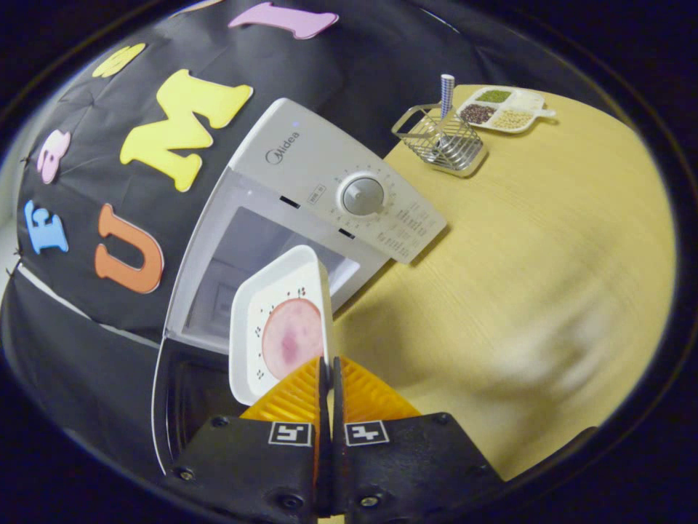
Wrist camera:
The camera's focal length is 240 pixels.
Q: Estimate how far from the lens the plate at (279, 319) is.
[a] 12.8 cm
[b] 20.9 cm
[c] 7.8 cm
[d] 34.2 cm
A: [b]
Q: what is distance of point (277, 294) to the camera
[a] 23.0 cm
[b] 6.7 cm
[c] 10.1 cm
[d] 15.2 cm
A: [a]
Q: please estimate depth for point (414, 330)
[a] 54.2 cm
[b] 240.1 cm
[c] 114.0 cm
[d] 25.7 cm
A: [d]
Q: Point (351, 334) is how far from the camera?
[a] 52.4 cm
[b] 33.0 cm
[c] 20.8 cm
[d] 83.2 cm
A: [b]
